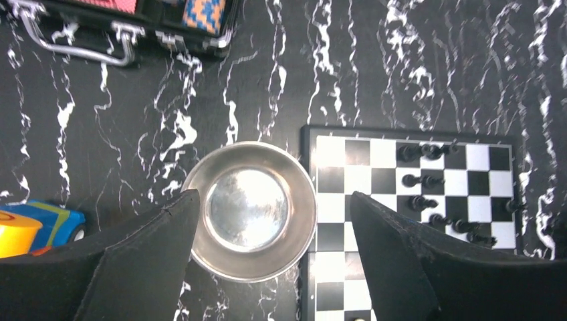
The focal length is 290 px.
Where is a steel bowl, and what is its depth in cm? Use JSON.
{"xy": [251, 180], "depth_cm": 32.5}
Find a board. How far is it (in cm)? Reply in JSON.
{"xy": [353, 163], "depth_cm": 33.2}
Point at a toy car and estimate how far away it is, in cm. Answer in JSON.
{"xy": [61, 231], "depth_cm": 27.2}
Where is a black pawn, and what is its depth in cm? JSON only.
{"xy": [463, 227], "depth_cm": 33.9}
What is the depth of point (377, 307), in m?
0.111
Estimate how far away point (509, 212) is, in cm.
35.6
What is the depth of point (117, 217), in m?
0.306
